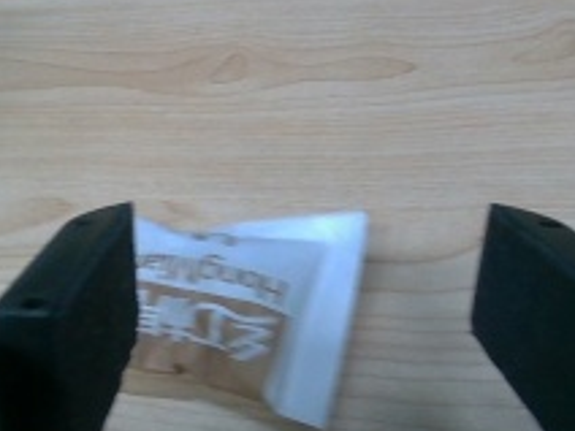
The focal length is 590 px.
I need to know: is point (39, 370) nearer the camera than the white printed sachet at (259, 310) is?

Yes

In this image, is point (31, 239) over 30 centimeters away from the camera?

No

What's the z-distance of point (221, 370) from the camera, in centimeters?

~12.1 centimeters

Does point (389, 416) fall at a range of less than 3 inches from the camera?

No

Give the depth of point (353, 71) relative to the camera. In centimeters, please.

~18.4 centimeters

